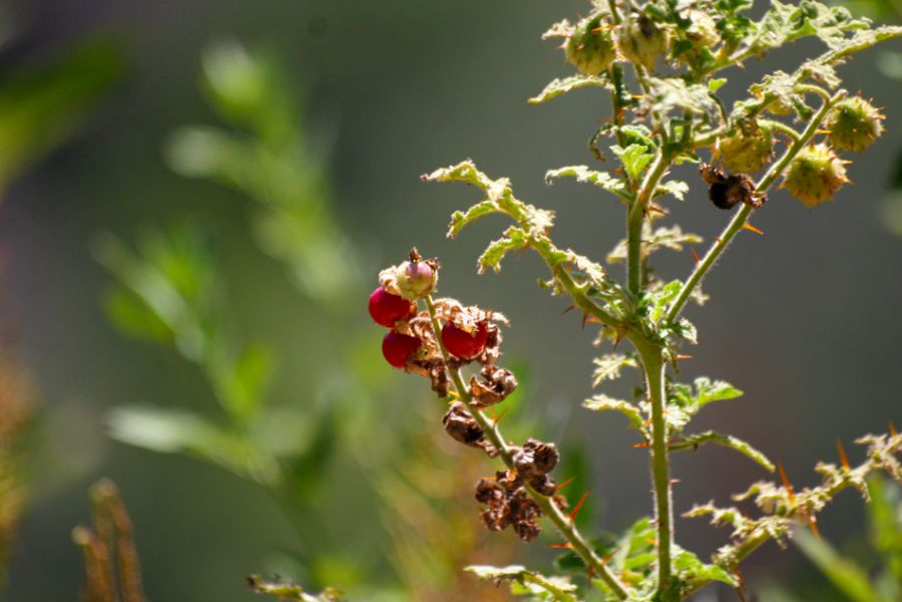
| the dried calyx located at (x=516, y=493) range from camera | 528 mm. |
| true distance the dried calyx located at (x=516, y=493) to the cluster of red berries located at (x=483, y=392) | 37 mm. |
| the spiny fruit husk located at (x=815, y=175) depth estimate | 540 mm. |
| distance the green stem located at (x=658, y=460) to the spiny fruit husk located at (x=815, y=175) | 105 mm. |
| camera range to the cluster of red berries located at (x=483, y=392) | 515 mm. |
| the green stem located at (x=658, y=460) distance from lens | 529 mm. |
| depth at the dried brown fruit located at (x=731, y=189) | 529 mm. |
